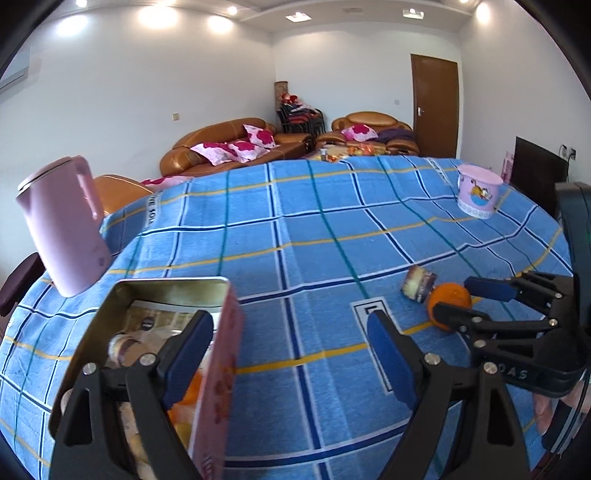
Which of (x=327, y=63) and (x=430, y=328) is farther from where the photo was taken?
(x=327, y=63)

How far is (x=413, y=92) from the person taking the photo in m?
2.74

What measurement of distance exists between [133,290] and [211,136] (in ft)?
8.80

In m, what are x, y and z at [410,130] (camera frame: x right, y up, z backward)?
(2.019, 2.029, -2.935)

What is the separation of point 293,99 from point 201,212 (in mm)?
4064

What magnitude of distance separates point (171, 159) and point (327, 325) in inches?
96.92

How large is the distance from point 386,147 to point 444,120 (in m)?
1.69

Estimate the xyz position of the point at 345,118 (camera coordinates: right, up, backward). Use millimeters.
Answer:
(967, 2278, -3254)

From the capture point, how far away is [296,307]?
215mm

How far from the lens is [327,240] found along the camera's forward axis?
0.986ft

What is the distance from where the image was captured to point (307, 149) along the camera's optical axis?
311.9cm

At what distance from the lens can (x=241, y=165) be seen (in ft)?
6.58

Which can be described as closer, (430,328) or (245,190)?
(430,328)

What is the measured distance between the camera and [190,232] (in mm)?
335

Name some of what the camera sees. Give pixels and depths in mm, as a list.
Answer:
- pink tin box (222, 369): 139 mm

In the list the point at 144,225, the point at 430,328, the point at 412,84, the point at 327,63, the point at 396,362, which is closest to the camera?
the point at 396,362

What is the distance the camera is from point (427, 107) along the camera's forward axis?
2785mm

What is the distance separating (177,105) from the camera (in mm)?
2024
